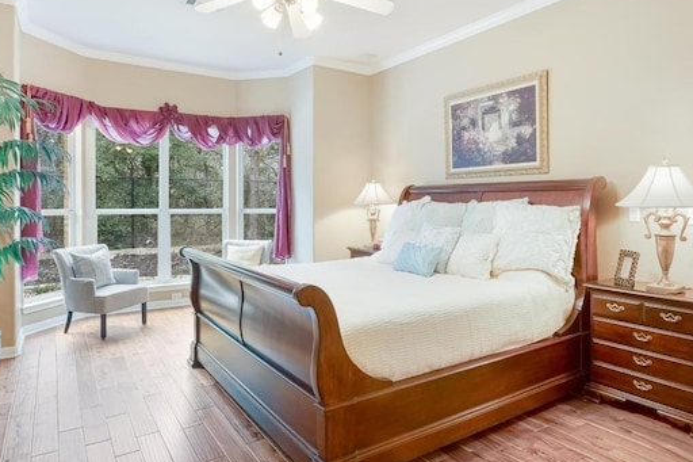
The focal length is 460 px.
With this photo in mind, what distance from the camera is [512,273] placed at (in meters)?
3.12

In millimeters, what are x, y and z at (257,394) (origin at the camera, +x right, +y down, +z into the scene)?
(-505, 938, 2687)

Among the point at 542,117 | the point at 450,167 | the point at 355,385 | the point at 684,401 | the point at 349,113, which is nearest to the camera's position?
the point at 355,385

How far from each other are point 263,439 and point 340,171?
347cm

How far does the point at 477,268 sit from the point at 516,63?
193 centimetres

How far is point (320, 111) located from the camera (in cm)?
532

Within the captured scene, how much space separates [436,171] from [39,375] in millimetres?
3837

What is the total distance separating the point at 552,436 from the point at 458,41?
3533mm

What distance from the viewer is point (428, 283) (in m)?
2.95

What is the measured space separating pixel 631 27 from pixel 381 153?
9.80 ft

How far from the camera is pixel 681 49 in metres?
2.77

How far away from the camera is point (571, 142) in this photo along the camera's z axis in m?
3.46

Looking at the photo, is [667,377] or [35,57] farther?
[35,57]

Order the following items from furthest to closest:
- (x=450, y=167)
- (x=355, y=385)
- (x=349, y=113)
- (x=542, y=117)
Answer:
(x=349, y=113), (x=450, y=167), (x=542, y=117), (x=355, y=385)

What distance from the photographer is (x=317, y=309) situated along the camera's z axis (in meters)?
1.93

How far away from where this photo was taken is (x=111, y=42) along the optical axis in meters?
4.87

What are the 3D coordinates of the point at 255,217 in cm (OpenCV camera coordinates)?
(-120, -19, 613)

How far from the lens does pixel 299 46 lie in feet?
16.1

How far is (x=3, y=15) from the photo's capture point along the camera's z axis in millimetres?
3773

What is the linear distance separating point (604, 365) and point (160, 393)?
2.97 meters

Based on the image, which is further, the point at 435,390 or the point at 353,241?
the point at 353,241

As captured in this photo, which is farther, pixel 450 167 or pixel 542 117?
pixel 450 167

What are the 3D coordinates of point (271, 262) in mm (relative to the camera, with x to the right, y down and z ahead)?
(-969, 400, 6014)
